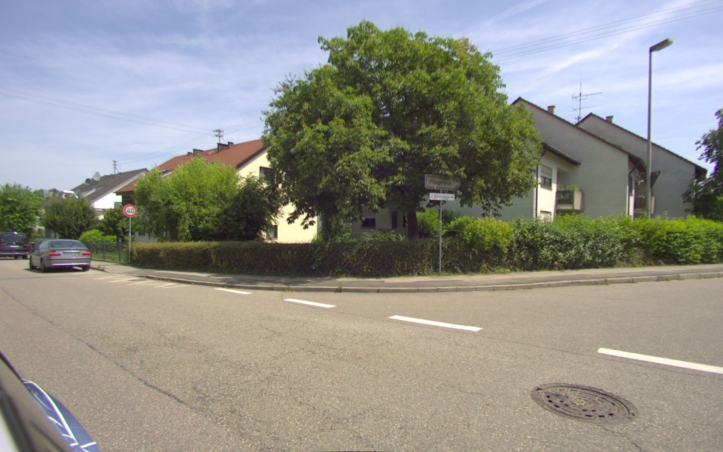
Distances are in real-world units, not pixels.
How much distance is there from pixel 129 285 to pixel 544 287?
40.1 feet

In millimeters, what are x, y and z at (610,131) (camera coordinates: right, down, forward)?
(21970, -7819, 32366)

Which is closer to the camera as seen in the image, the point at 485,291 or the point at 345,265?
the point at 485,291

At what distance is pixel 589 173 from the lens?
26.4m

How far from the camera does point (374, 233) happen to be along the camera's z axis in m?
29.0

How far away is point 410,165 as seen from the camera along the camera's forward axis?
560 inches

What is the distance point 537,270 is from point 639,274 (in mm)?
2892

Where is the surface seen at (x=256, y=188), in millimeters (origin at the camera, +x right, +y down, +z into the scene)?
(-7760, -2761, 29207)

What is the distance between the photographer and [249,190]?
92.8 feet

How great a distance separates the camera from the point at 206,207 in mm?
26558

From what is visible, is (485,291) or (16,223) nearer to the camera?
(485,291)

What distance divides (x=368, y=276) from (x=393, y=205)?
2303 mm

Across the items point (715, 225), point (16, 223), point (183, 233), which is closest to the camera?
point (715, 225)

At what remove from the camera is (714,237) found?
14.9m

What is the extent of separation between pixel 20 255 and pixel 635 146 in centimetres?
4868

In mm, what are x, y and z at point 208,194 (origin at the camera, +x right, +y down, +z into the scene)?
(-10192, -2037, 26020)

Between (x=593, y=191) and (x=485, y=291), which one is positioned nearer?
(x=485, y=291)

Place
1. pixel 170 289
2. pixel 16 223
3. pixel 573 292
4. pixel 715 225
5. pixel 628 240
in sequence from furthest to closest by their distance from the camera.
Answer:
pixel 16 223 > pixel 715 225 > pixel 628 240 > pixel 170 289 > pixel 573 292

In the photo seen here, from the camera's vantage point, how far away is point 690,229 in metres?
14.4

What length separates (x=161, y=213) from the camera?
2708 cm

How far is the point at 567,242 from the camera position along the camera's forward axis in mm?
12603

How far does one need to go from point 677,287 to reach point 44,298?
15951 mm

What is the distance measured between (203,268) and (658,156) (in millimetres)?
34721
